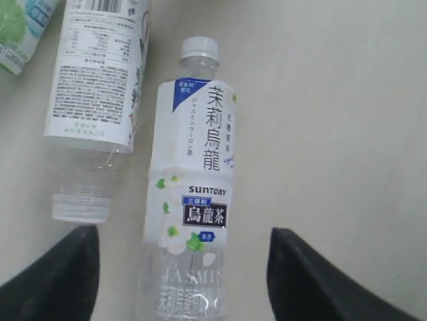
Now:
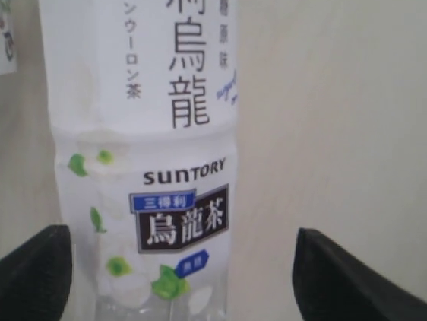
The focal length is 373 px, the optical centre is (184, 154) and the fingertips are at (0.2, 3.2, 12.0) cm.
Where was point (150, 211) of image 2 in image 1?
[190, 205]
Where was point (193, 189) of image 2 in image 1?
[210, 197]
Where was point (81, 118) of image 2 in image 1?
[166, 162]
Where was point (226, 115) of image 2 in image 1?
[227, 171]
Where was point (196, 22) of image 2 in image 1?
[216, 130]
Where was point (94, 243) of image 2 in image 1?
[163, 219]
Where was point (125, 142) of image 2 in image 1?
[183, 172]
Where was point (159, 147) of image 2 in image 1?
[197, 175]
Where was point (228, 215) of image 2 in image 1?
[225, 221]
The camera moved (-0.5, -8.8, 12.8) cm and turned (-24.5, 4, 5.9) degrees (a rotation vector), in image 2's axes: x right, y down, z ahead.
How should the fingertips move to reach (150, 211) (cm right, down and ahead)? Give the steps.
In image 1: (190, 205)
Lens distortion: small
Without the rotation = (190, 205) rotated by (24.5, -4, -5.9) degrees = (160, 43)
Parallax in y = 43 - 211 = -168 px
Pixels from centre = 43 - 154 = -111 px
Depth = (focal length * move down - pixels from centre * move ahead) / parallax = (373 * (-8.8) - (-111) * 12.8) / (-168) = (-3282.4 - (-1420.8)) / (-168) = -1861.6 / (-168) = 11.1 cm
Right of the camera = (x - centre x) * depth / focal length = (150 - 184) * 11.1 / 373 = -1.0 cm
Down from the camera = (y - centre y) * depth / focal length = (211 - 154) * 11.1 / 373 = 1.7 cm
From the fingertips = (right, down, depth) - fingertips = (-1.0, 1.7, 11.1) - (0.2, 3.2, 12.0) = (-1.2, -1.5, -0.9) cm
Is that point where the fingertips would close? maybe
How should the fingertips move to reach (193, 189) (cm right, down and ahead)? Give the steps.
In image 1: (210, 197)
Lens distortion: small
Without the rotation = (210, 197) rotated by (24.5, -4, -5.9) degrees = (180, 32)
Parallax in y = 32 - 189 = -157 px
Pixels from centre = 32 - 154 = -122 px
Depth = (focal length * move down - pixels from centre * move ahead) / parallax = (373 * (-8.8) - (-122) * 12.8) / (-157) = (-3282.4 - (-1561.6)) / (-157) = -1720.8 / (-157) = 11.0 cm
Right of the camera = (x - centre x) * depth / focal length = (193 - 184) * 11.0 / 373 = 0.3 cm
Down from the camera = (y - centre y) * depth / focal length = (189 - 154) * 11.0 / 373 = 1.0 cm
From the fingertips = (right, down, depth) - fingertips = (0.3, 1.0, 11.0) - (0.2, 3.2, 12.0) = (0.1, -2.2, -1.0) cm
Is that point where the fingertips would close? no
